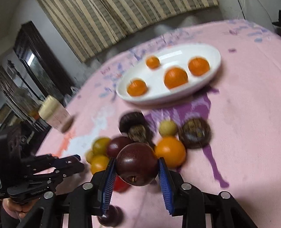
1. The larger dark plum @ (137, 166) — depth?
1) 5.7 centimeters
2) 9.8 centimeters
2
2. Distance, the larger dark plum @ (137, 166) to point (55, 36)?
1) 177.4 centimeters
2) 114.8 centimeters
1
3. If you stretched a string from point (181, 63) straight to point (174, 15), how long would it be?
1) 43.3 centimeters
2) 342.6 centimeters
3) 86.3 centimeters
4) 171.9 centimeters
3
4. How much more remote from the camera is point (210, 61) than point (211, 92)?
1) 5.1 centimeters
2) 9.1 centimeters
1
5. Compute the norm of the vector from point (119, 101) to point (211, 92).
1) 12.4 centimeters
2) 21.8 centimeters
2
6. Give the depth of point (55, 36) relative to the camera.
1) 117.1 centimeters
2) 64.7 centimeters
1
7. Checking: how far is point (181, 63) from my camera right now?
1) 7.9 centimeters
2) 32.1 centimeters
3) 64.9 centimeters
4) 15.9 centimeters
2
